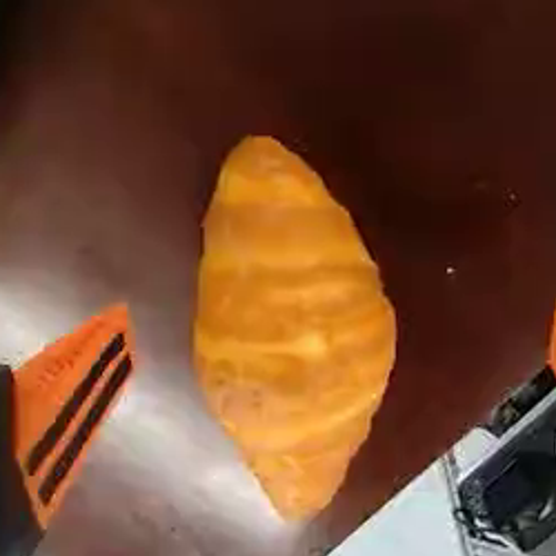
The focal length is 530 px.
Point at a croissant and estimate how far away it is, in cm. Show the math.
Location: (294, 323)
Endpoints: (197, 321), (394, 339)
Size in the image = sqrt((394 - 197)^2 + (339 - 321)^2) = 198 px
Physical size ≈ 6.5 cm
Depth = focal length * physical size / size in the image = 530 * 6.5 / 198 = 17.4 cm
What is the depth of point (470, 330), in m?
0.211
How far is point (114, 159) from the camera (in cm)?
19.2
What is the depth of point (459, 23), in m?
0.178
